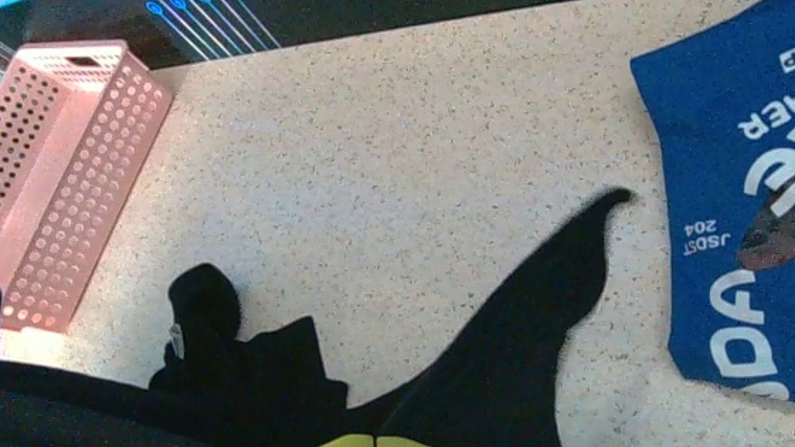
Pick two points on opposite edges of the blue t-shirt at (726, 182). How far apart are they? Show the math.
Physical span ≈ 20.9 cm
Endpoints: (726, 21), (726, 385)
Span in the image = 385 - 21 = 364 px
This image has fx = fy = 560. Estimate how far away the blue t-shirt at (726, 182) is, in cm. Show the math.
Distance from the camera = focal length * physical span / span in the image = 560 * 20.9 / 364 = 32.2 cm
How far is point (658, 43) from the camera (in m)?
0.400
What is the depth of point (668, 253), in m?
0.349
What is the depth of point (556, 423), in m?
0.346
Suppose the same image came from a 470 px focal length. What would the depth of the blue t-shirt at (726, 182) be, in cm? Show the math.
Distance from the camera = focal length * physical span / span in the image = 470 * 20.9 / 364 = 27.0 cm
